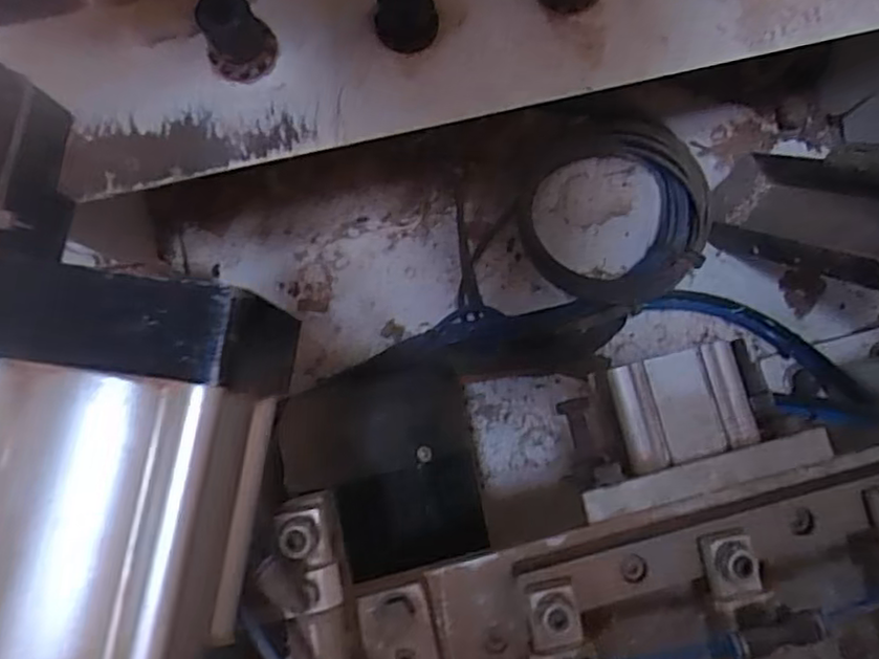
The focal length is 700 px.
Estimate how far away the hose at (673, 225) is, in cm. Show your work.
Edges: (515, 209), (711, 209)
Physical size ≈ 16.7 cm
Apparent size = 711 - 515 = 196 px
Depth = focal length * physical size / apparent size = 700 * 16.7 / 196 = 59.6 cm
